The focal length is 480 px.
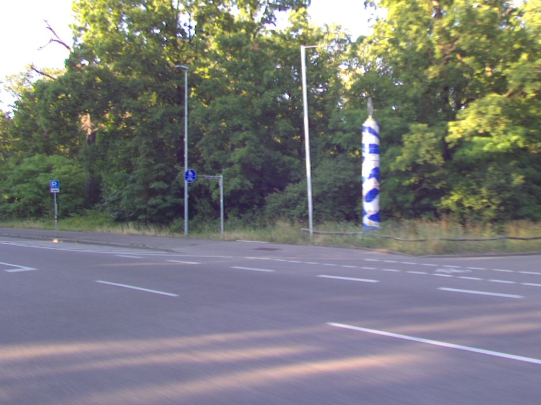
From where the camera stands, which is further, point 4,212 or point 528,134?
point 4,212

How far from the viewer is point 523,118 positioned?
20141 mm

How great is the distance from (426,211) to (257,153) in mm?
9062

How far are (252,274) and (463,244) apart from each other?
335 inches

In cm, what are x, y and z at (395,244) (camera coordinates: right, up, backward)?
(434, -143, -1627)

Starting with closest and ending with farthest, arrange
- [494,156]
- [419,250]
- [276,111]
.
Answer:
[419,250] < [494,156] < [276,111]

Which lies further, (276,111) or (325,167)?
(276,111)

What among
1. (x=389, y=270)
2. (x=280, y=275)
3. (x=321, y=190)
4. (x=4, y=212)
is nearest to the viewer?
(x=280, y=275)

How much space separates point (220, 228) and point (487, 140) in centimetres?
1343

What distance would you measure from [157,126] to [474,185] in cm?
1650

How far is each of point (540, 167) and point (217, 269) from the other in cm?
1936

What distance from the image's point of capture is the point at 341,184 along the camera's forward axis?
22008mm

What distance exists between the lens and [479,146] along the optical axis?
19625 millimetres

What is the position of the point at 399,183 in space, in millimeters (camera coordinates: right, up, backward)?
(5524, 792, -20086)

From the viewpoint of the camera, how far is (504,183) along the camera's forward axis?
63.6 ft

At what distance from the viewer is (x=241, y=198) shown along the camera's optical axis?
26053mm

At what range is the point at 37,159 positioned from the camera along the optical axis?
148ft

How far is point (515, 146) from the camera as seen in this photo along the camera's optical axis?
1962cm

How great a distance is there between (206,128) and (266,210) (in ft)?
24.4

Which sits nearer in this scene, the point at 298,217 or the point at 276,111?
the point at 298,217

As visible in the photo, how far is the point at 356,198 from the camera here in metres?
23.7

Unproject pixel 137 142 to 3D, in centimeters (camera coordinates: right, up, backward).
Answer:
(-744, 330, -2749)

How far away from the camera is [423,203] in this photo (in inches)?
886
